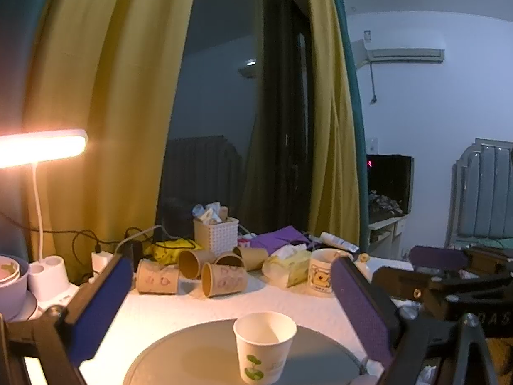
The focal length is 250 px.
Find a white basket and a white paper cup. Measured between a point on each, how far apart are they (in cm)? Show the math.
White basket: at (218, 238), depth ≈ 67.6 cm
White paper cup: at (264, 335), depth ≈ 29.0 cm
Offset across the image ≈ 9.5 cm
Depth offset = 67.6 - 29.0 = 38.6 cm
Distance = √(offset across the image² + depth offset²) = √(9.5² + 38.6²) = 39.8 cm
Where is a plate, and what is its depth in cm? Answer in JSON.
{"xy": [28, 305], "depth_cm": 29.8}
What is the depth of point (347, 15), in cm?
201.8
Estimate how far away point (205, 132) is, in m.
1.01
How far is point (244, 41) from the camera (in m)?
1.15
